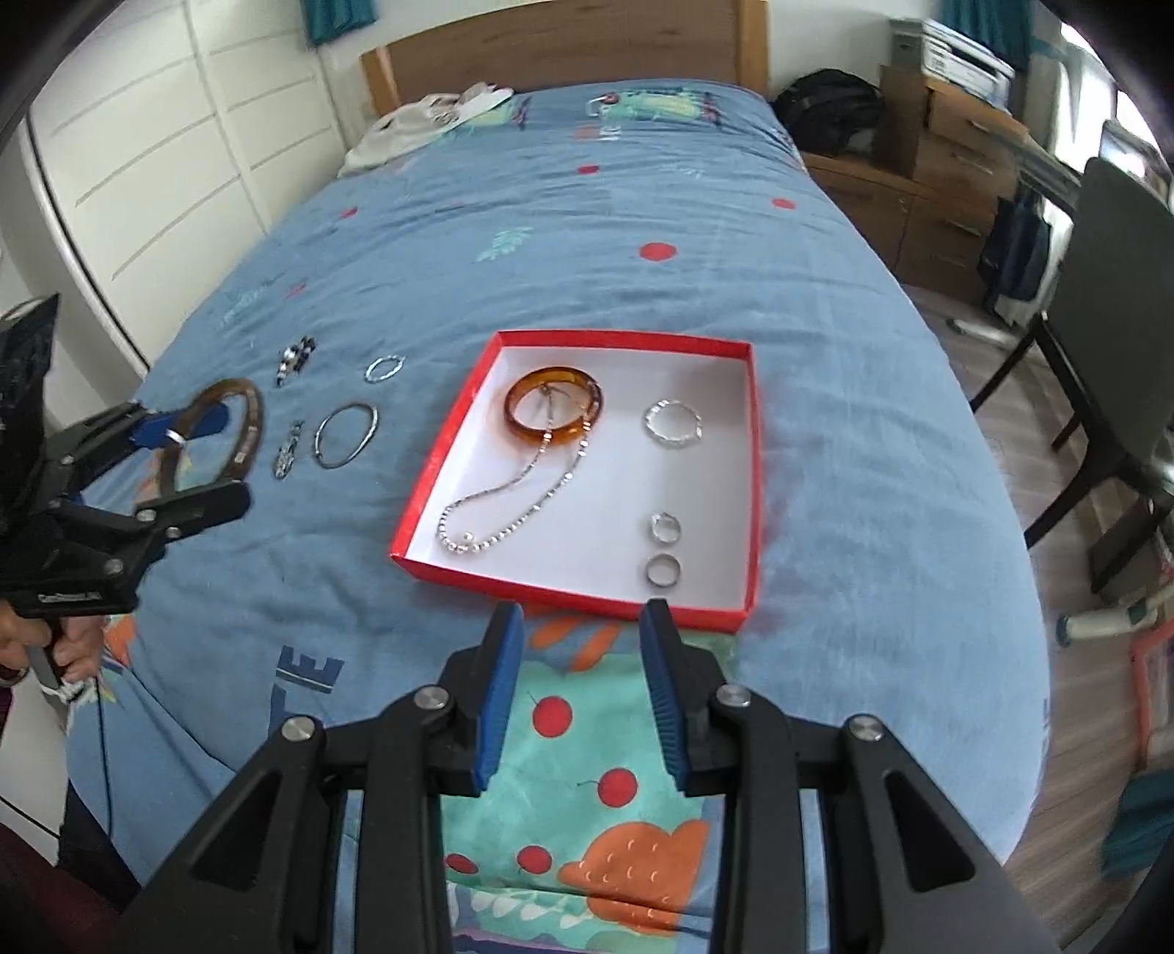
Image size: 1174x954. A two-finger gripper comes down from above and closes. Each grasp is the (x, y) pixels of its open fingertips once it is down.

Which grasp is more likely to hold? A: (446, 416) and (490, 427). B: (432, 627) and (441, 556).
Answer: A

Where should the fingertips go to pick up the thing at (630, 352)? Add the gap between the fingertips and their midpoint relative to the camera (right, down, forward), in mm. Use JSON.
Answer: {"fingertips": [[562, 641], [574, 573]], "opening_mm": 40, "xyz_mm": [-7, 63, 244]}

